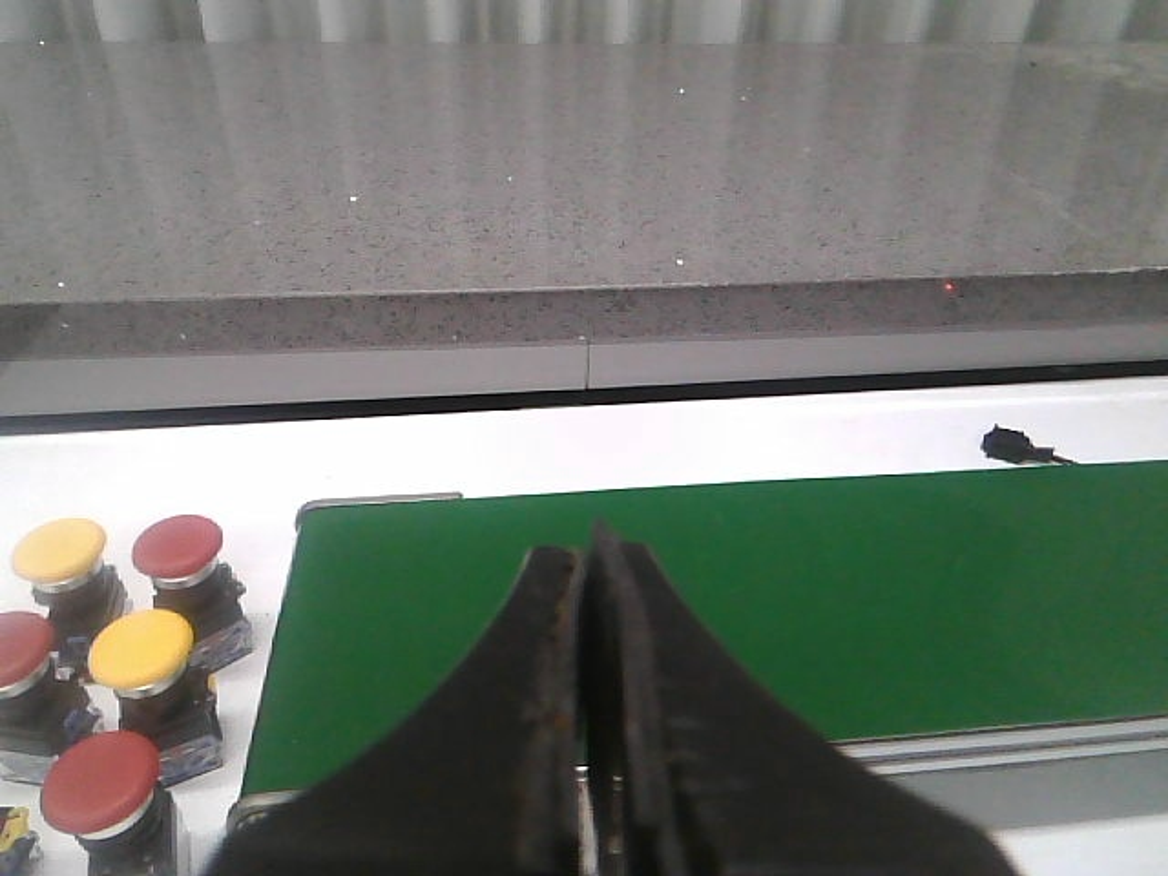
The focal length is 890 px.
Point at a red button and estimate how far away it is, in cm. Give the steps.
Location: (185, 542)
Edge pixels: (134, 546), (221, 546)
Size in the image = 221 - 134 = 87 px
True size ~ 3.8 cm
Distance from the camera = focal length * true size / size in the image = 890 * 3.8 / 87 = 38.9 cm
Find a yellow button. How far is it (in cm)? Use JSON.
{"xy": [59, 552], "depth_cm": 40.5}
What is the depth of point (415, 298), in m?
0.565
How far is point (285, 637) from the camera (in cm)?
37.4
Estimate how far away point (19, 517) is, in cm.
52.7
